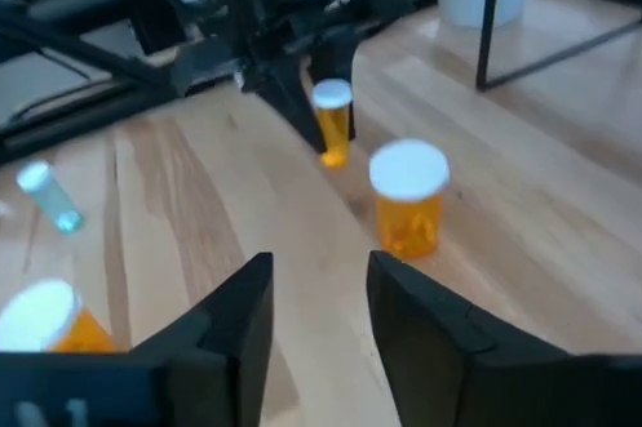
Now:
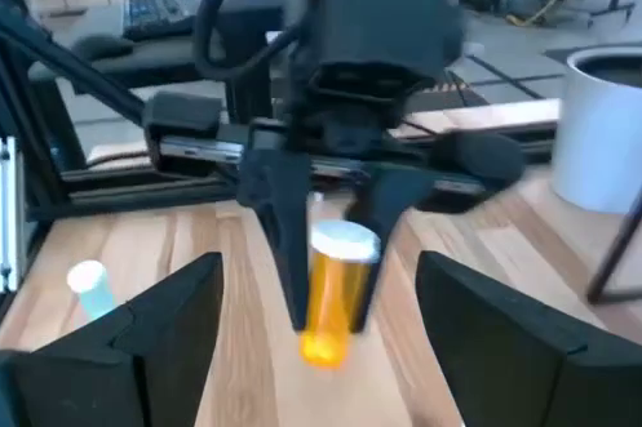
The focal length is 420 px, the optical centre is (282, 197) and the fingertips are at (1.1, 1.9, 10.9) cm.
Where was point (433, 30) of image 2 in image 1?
out of view
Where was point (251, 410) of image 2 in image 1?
[211, 238]
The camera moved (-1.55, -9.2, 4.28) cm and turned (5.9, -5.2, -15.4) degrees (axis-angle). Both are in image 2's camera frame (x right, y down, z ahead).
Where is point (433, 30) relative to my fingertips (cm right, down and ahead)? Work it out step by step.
In image 1: out of view, so can't triangulate
Estimated depth: about 15.5 cm
Right of the camera = (x - centre x) * depth / focal length = (433 - 282) * 15.5 / 420 = 5.6 cm
Down from the camera = (y - centre y) * depth / focal length = (30 - 197) * 15.5 / 420 = -6.2 cm
From the fingertips = (right, down, depth) - fingertips = (5.6, -6.2, 15.5) - (1.1, 1.9, 10.9) = (4.5, -8.1, 4.6) cm
Between the fingers? no
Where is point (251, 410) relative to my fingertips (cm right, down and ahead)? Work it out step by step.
In image 1: (211, 238)
Lens distortion: small
Corrected for the turn = (211, 238) rotated by (-5.9, 5.2, 15.4) degrees = (235, 266)
Disparity in y = 266 - 410 = -144 px
Pixels from centre = 266 - 197 = 69 px
Depth = (focal length * move down - pixels from centre * move ahead) / disparity = (420 * (-9.2) - 69 * 4.28) / (-144) = (-3864 - 295.32) / (-144) = -4159.32 / (-144) = 28.9 cm
Right of the camera: about -2.2 cm
Down from the camera: about 14.9 cm
From the fingertips = (right, down, depth) - fingertips = (-2.2, 14.9, 28.9) - (1.1, 1.9, 10.9) = (-3.3, 13.0, 18.0) cm
Between the fingers? no
